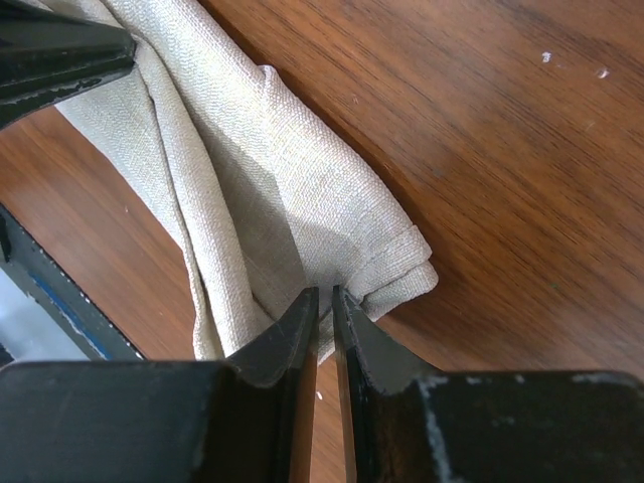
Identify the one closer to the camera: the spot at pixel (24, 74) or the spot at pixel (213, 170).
the spot at pixel (24, 74)
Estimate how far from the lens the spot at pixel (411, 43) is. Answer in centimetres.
around 10.0 cm
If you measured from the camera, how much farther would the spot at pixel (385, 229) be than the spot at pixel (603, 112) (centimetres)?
around 3.7 cm
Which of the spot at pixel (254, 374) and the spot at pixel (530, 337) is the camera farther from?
the spot at pixel (530, 337)
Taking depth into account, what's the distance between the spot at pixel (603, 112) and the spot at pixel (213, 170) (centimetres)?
around 12.2 cm
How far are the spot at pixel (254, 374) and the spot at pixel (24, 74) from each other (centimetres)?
around 11.5 cm
